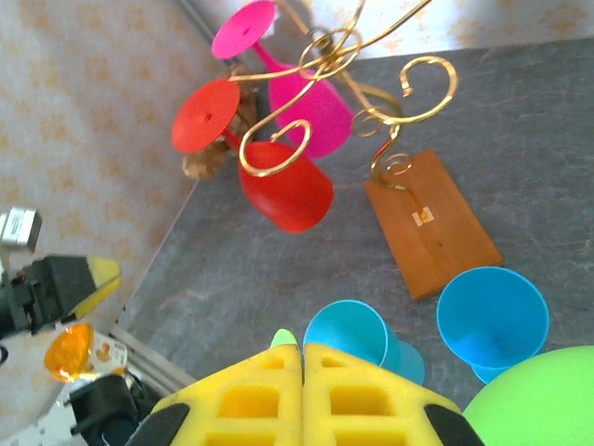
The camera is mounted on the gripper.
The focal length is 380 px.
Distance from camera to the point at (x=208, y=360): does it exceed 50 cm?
yep
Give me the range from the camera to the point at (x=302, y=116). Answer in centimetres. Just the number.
44.2
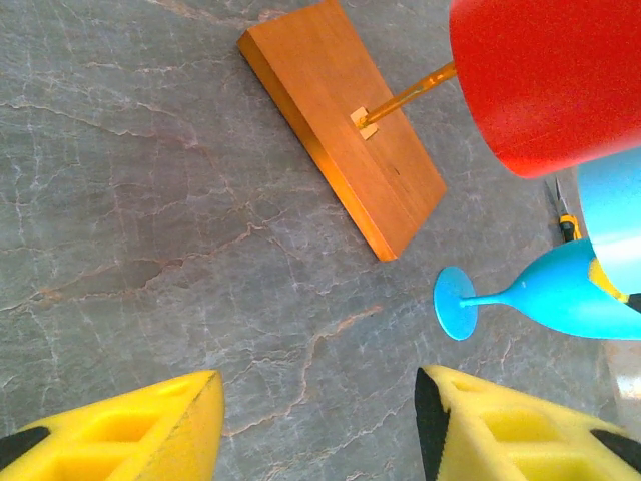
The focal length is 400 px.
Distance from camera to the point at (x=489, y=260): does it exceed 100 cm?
nope
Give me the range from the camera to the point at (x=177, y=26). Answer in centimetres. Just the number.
27.2
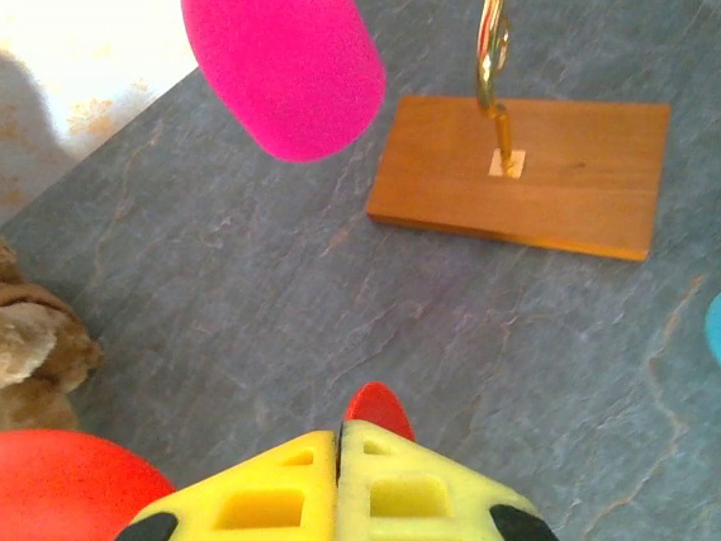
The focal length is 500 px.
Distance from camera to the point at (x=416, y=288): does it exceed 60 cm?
nope
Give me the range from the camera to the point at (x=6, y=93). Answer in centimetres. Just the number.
50.1
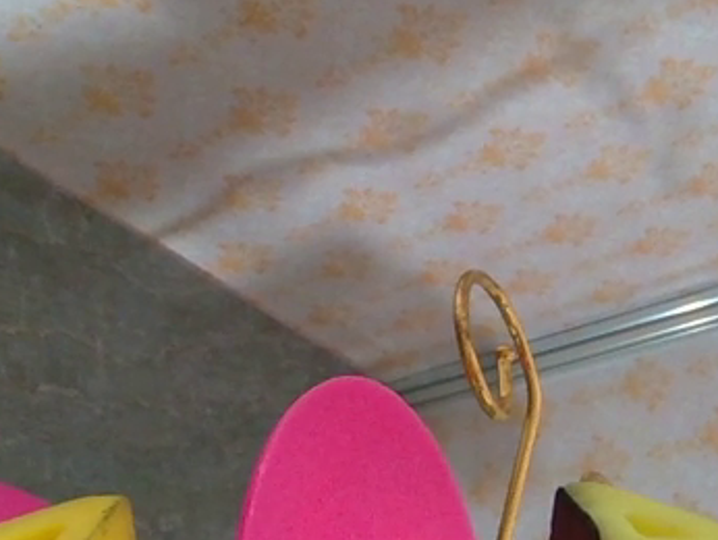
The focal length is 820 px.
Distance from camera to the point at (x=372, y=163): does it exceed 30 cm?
yep
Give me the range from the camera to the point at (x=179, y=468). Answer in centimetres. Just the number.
61.1
